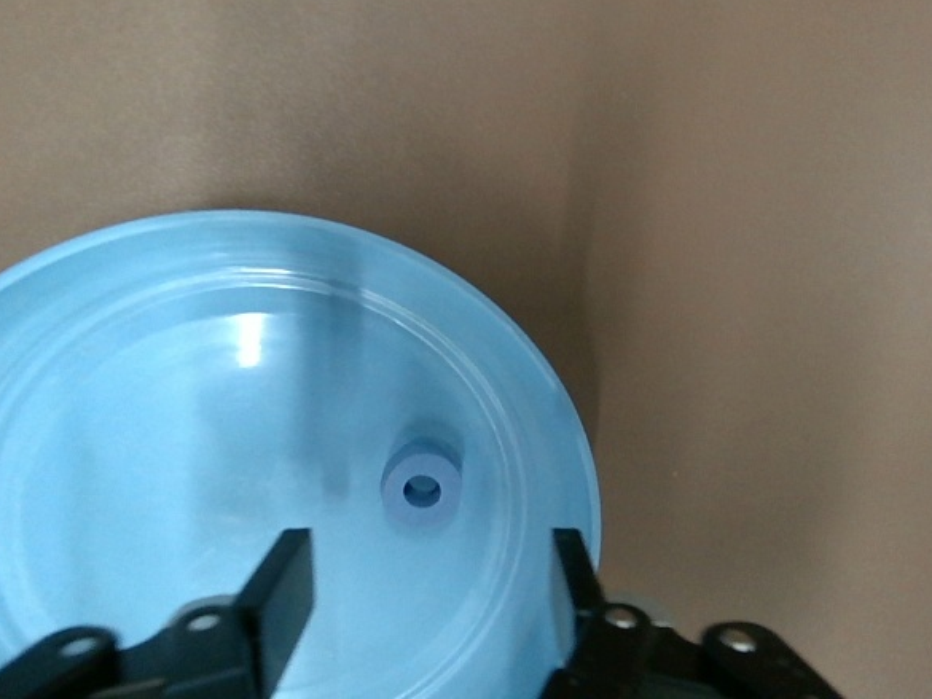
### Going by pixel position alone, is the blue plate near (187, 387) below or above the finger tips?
Above

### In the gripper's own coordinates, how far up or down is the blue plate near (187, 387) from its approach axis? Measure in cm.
Up by 4.3 centimetres

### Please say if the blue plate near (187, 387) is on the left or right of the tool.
Left

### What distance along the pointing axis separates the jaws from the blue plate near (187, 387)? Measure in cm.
1.6 centimetres

